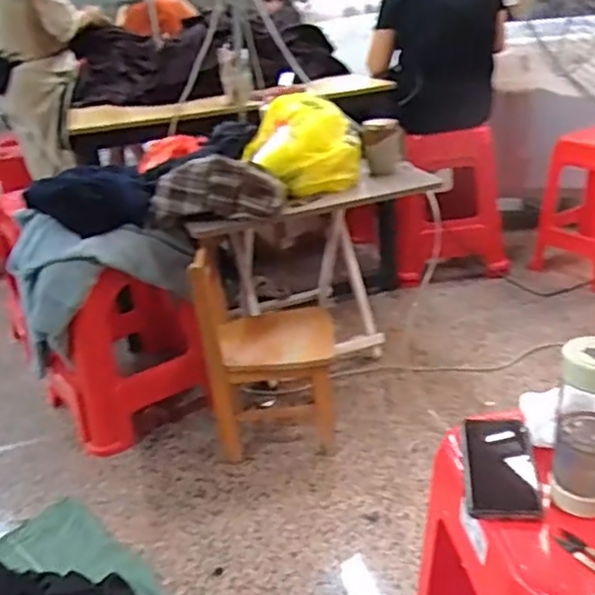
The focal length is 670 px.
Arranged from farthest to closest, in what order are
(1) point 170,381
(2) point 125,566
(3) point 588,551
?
(1) point 170,381 > (2) point 125,566 > (3) point 588,551

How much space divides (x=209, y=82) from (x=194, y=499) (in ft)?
3.710

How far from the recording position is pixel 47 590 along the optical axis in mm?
1210

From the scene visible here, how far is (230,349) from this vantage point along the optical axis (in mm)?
1509

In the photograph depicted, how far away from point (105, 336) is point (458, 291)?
4.107 ft

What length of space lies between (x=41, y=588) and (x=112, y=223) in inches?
29.84

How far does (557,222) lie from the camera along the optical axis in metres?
2.332

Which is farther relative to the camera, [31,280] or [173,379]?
[173,379]

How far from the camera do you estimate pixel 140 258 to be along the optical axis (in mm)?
1613

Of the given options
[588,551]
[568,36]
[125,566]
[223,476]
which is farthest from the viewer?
[223,476]

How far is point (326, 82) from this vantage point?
6.554ft

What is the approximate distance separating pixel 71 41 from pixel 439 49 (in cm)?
120.8

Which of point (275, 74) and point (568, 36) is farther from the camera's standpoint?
point (275, 74)

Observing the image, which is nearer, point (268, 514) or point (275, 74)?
point (268, 514)

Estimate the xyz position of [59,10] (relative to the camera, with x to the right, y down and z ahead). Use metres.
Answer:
(-0.758, -0.913, 2.139)

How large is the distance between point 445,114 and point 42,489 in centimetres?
161.1

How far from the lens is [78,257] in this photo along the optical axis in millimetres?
1502

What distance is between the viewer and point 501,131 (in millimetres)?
2471

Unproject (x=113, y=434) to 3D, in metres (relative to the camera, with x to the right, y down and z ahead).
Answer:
(-0.451, 0.336, 1.642)

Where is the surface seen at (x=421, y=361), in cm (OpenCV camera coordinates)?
(34.1, 17.4, 182.8)

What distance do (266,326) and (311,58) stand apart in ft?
3.604

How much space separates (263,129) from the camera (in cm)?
169.9

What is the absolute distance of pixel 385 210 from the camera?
2.127 metres
